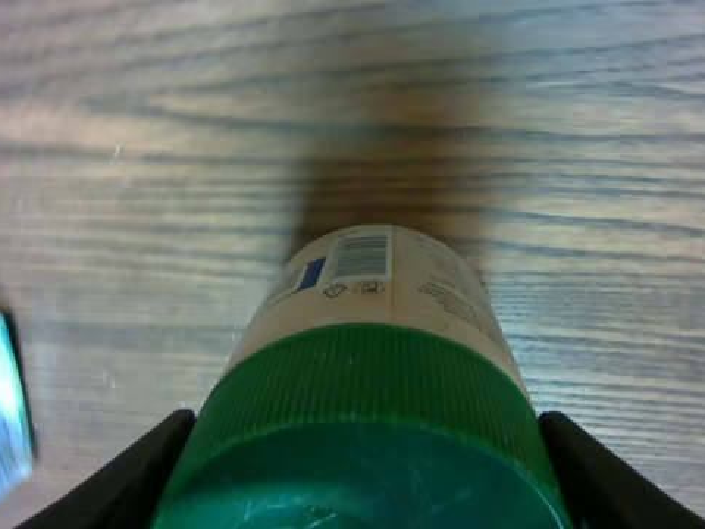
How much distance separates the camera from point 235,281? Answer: 154 mm
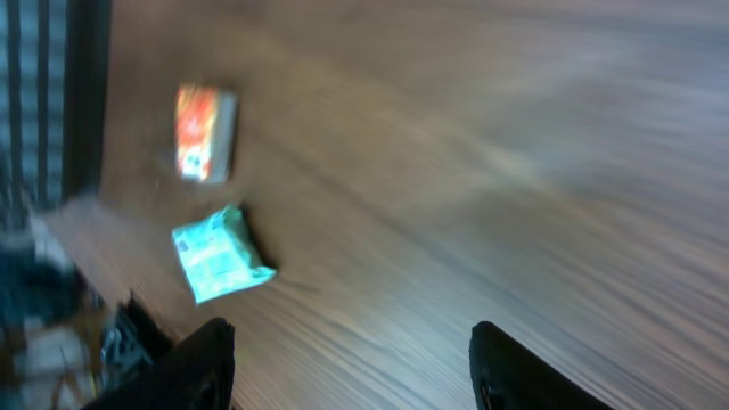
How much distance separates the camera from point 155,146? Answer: 398 mm
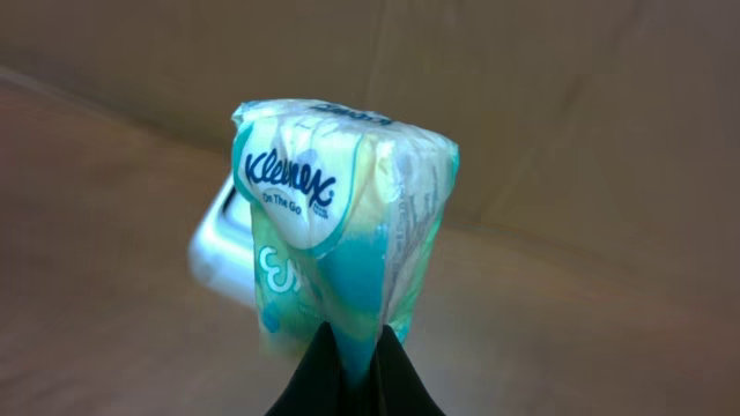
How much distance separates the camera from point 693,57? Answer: 220 mm
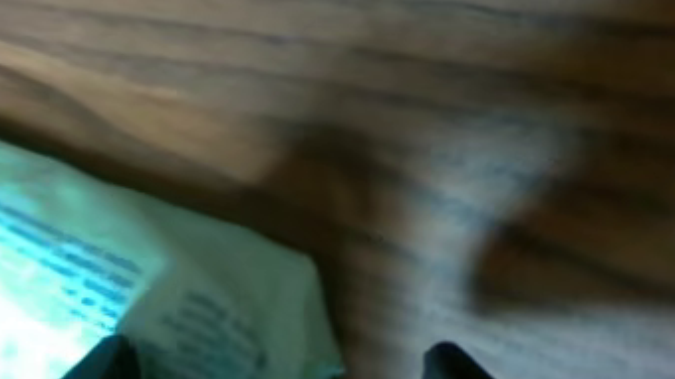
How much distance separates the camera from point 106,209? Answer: 109 mm
